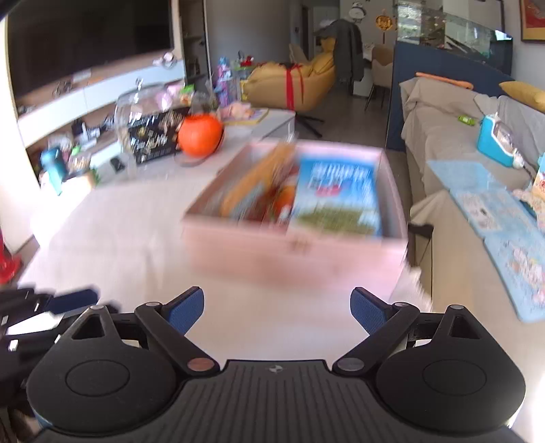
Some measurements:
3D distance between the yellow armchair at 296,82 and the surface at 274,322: 186.4 centimetres
